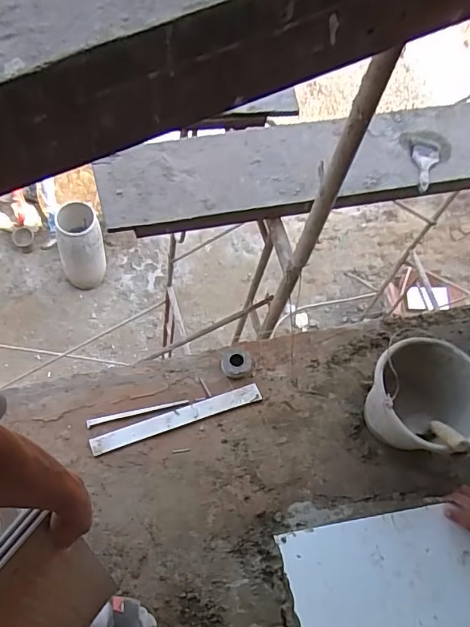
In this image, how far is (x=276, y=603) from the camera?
1.061 metres

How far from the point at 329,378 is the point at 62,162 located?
1.298m

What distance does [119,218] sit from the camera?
1369 mm

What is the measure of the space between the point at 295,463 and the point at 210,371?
1.185ft

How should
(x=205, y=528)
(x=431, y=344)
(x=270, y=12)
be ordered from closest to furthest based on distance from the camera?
(x=270, y=12), (x=205, y=528), (x=431, y=344)

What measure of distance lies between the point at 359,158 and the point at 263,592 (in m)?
1.341

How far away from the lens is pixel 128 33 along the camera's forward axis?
230mm

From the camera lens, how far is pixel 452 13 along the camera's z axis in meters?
0.310

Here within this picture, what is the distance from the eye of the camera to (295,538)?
1.147m

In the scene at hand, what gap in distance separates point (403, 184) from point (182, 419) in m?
0.967

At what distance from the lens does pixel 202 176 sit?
1540 millimetres

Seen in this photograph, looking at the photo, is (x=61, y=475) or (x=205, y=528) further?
(x=205, y=528)

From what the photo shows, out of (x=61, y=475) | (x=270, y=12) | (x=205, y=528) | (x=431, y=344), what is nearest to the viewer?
(x=270, y=12)

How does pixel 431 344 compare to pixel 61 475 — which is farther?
pixel 431 344

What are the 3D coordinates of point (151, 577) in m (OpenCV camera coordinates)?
(-0.208, 0.670, 1.065)

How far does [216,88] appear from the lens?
0.873 feet

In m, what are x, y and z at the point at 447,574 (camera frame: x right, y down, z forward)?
(0.516, 0.661, 1.161)

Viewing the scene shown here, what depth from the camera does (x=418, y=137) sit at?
1.778 m

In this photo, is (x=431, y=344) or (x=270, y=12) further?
(x=431, y=344)

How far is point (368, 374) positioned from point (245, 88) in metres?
1.313

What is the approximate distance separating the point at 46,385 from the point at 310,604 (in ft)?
3.010

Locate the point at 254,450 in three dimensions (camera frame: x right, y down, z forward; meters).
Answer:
(0.045, 0.400, 1.299)

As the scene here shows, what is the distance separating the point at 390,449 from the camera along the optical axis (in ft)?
4.468
